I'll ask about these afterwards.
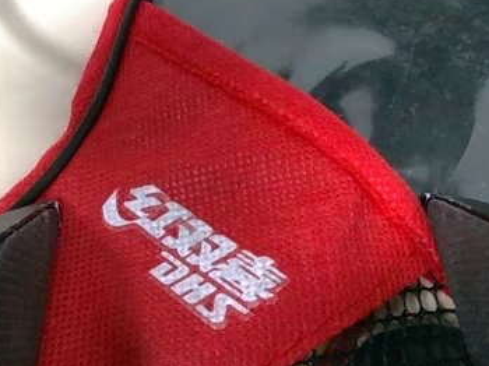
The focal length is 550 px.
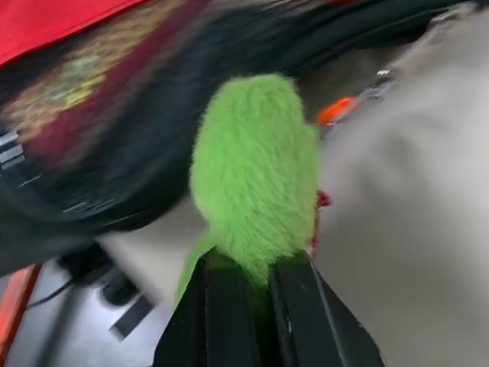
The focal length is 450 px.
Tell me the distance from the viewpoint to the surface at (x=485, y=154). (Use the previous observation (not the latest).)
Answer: Around 11.3 centimeters.
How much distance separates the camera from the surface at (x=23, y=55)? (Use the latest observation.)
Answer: It's roughly 16.4 centimeters from the lens.
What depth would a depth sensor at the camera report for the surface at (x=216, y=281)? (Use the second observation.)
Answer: Somewhere near 7.5 centimeters.
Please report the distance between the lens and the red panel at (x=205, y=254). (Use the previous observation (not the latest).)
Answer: Maybe 9.8 centimeters.
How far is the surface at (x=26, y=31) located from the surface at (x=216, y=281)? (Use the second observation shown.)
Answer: It comes to 14.0 centimeters.
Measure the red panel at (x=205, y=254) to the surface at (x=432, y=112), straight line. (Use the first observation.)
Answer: I'd say 5.5 centimeters.
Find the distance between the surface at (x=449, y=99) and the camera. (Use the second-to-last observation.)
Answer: It's roughly 11.6 centimeters from the lens.
